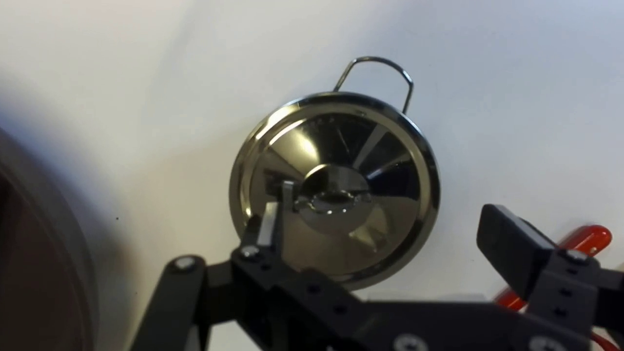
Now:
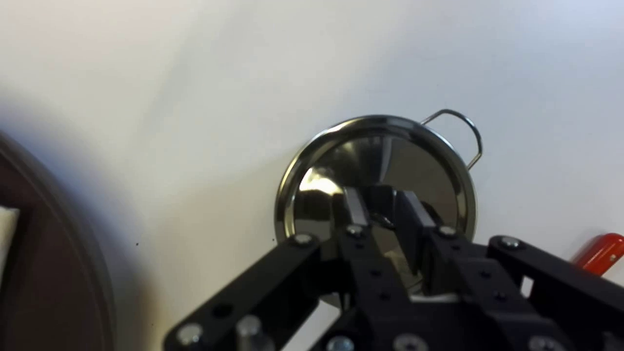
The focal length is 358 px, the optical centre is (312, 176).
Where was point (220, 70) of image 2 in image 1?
[195, 40]
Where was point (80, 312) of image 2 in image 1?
[65, 278]
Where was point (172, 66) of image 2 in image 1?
[143, 34]
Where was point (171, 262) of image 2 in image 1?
[151, 235]
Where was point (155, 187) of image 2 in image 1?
[131, 161]
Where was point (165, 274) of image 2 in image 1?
[145, 246]
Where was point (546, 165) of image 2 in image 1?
[538, 153]
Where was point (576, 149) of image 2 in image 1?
[573, 138]
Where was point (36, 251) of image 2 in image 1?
[17, 220]
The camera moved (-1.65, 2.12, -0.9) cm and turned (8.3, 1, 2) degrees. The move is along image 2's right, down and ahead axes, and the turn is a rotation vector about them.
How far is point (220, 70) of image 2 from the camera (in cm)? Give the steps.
In image 1: (195, 40)
Lens distortion: small
Without the rotation = (195, 40) rotated by (-8.3, -1, -2) degrees = (189, 100)
Disparity in x = 189 - 220 = -31 px
Pixels from centre = 189 - 312 = -123 px
Depth = (focal length × move right - pixels from centre × move ahead) / disparity = (358 × (-1.65) - (-123) × (-0.9)) / (-31) = (-590.7 - 110.7) / (-31) = -701.4 / (-31) = 22.6 cm
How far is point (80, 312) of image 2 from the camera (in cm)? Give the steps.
In image 1: (65, 278)
Lens distortion: small
Without the rotation = (65, 278) rotated by (-8.3, -1, -2) degrees = (46, 348)
Disparity in y = 348 - 312 = 36 px
Pixels from centre = 348 - 176 = 172 px
Depth = (focal length × move down - pixels from centre × move ahead) / disparity = (358 × 2.12 - 172 × (-0.9)) / 36 = (758.96 - (-154.8)) / 36 = 913.76 / 36 = 25.4 cm
